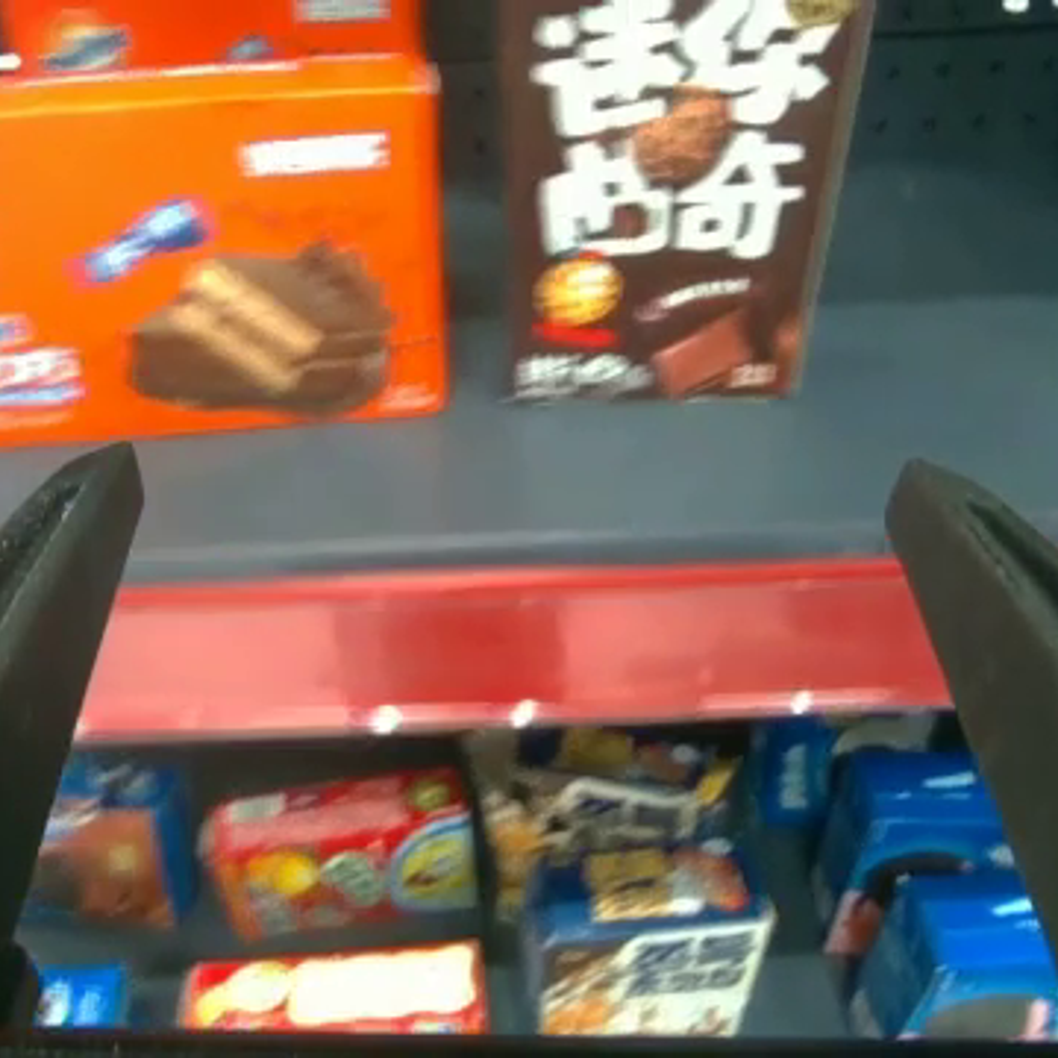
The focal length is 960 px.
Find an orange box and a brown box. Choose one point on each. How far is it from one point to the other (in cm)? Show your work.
Orange box: at (121, 254), depth ≈ 25.3 cm
Brown box: at (677, 98), depth ≈ 23.8 cm
Offset across the image ≈ 14.7 cm
Depth offset = 25.3 − 23.8 = 1.5 cm
Straight-line distance = √(offset across the image² + depth offset²) = √(14.7² + 1.5²) = 14.8 cm
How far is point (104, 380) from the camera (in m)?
0.276
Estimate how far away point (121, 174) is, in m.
0.240
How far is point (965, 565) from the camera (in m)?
0.108
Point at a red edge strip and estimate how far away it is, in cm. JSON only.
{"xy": [368, 650], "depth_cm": 24.2}
